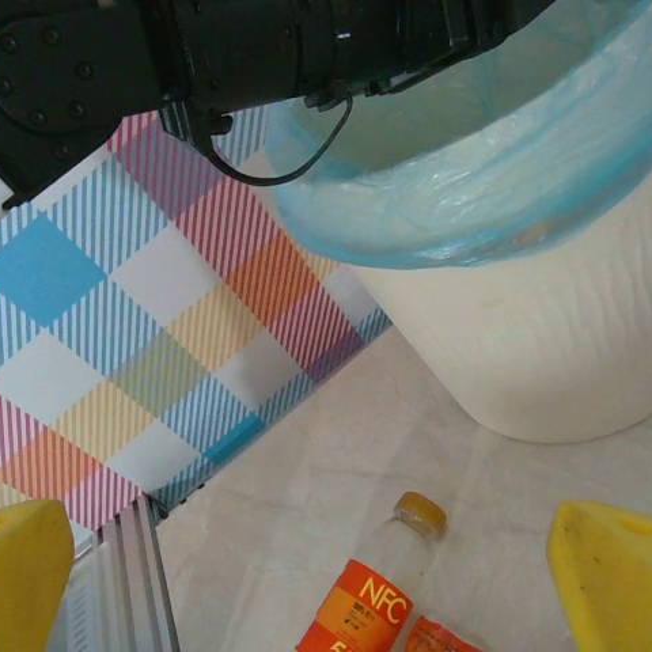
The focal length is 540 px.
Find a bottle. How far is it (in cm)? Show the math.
Position in the image: (367, 610)
Opposite edges: (347, 565), (413, 605)
Size in pixels = √((413 − 347)² + (605 − 565)²) = 77 px
True size ≈ 5.5 cm
Depth = focal length × true size / size in pixels = 540 × 5.5 / 77 = 38.6 cm
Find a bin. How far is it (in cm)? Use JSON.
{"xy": [508, 203], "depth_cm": 25.4}
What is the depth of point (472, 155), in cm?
24.3
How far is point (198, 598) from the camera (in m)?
0.536
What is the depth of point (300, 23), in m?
0.219
